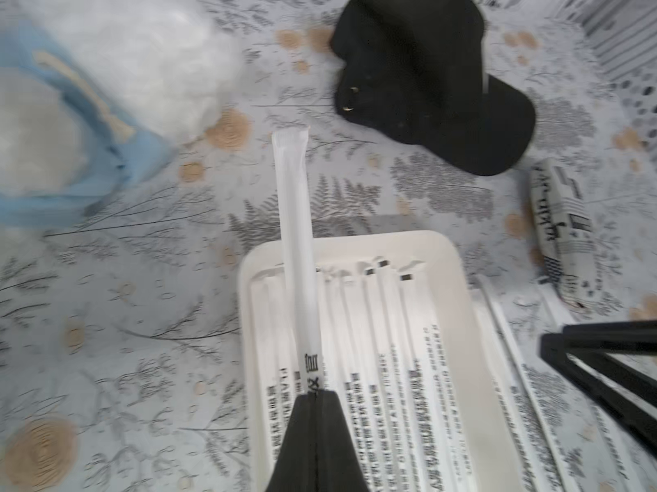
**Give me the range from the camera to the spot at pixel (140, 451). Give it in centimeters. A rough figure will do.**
18 cm.

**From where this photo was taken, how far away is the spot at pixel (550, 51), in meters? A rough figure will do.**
0.47 m.

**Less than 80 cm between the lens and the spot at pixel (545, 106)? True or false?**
True.

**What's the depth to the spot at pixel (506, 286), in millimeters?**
304 mm.

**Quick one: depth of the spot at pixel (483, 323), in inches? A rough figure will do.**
11 in.

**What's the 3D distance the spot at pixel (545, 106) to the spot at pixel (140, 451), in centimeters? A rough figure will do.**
59 cm.

